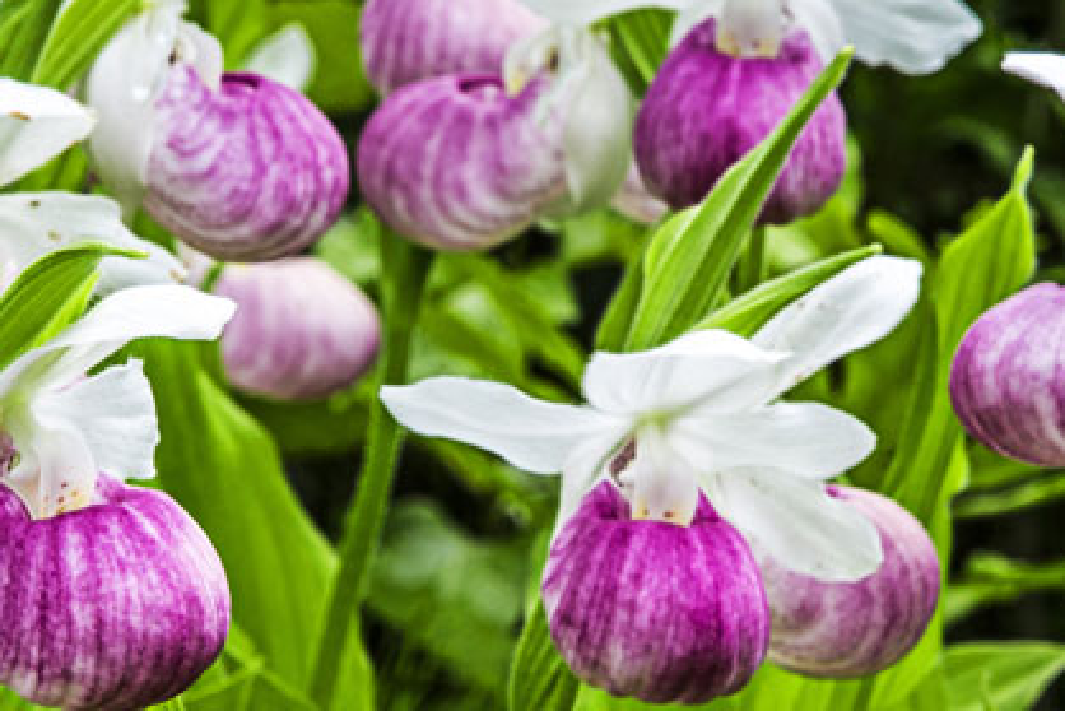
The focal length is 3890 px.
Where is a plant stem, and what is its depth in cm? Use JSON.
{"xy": [378, 470], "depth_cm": 77.8}
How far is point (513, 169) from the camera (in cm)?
74.3
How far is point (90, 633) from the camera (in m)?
0.595
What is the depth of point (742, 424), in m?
0.645
